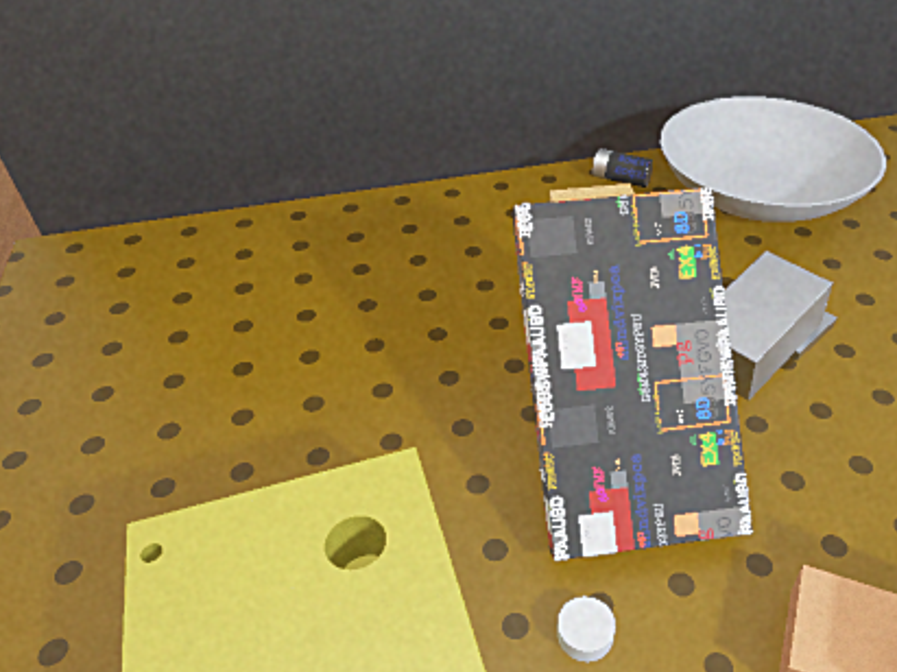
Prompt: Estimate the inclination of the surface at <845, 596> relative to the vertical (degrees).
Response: 90°

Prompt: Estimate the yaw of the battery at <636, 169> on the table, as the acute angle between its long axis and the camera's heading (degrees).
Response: 59°

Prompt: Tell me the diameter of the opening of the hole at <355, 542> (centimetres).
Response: 3 cm

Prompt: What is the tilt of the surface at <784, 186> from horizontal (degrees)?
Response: 0°

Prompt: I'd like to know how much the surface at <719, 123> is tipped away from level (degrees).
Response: 51°

